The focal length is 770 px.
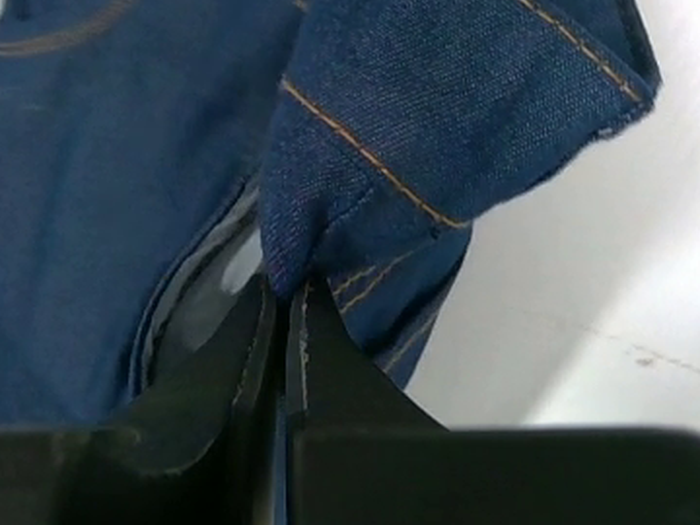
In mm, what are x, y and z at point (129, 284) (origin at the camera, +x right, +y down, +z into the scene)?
(-103, 10, 356)

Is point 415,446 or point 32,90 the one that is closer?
point 415,446

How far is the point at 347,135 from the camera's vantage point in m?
0.158

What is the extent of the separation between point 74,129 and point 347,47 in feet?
0.780

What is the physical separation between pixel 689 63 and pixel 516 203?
75 millimetres

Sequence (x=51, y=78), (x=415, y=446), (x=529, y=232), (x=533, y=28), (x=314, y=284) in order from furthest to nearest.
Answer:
(x=51, y=78) > (x=529, y=232) > (x=533, y=28) > (x=314, y=284) > (x=415, y=446)

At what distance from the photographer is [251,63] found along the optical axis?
0.301 metres

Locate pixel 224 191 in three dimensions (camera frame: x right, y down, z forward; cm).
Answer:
(-5.3, -3.0, 32.1)

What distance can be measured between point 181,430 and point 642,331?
0.772 feet

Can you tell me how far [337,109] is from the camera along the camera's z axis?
6.27 inches

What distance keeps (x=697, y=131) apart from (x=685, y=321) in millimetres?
66

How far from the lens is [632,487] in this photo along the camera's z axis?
0.033m

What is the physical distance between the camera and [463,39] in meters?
0.164

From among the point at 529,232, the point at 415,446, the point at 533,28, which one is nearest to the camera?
the point at 415,446

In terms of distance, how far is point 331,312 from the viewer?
0.121 metres

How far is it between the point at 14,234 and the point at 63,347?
67 millimetres

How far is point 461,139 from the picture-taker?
0.163m

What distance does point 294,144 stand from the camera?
0.155m

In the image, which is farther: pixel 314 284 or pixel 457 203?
pixel 457 203

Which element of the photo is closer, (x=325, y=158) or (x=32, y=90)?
(x=325, y=158)

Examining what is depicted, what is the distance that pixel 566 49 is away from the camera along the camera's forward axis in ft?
0.533

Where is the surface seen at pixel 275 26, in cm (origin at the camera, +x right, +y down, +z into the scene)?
(-2.9, -9.2, 29.2)
